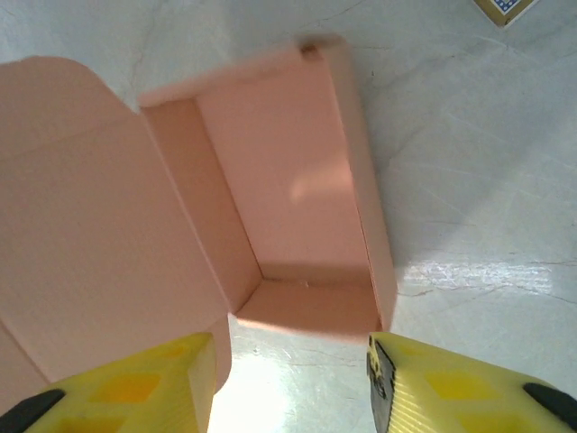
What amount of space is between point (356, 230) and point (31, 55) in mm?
303

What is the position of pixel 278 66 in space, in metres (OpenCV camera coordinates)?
(-0.003, -0.082, 0.192)

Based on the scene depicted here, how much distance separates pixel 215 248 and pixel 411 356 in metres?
0.173

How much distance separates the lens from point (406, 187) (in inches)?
7.67

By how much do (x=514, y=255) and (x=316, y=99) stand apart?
132mm

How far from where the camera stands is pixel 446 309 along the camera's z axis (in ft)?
0.696

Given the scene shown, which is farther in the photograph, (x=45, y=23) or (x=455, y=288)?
(x=45, y=23)

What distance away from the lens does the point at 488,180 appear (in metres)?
0.175

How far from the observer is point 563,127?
0.153m

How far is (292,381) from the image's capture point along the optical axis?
0.304 m

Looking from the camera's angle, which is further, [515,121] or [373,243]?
[373,243]

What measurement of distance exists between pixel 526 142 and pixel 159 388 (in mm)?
178

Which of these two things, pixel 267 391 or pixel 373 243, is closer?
pixel 373 243

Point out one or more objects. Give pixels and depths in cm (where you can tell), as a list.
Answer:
- lid panel [81, 225]
- box [288, 180]: 21.7 cm

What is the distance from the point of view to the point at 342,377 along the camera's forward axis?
27.5cm

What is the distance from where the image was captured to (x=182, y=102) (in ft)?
0.730

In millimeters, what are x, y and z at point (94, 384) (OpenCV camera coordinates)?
(-36, 31, 66)

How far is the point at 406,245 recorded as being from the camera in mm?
208
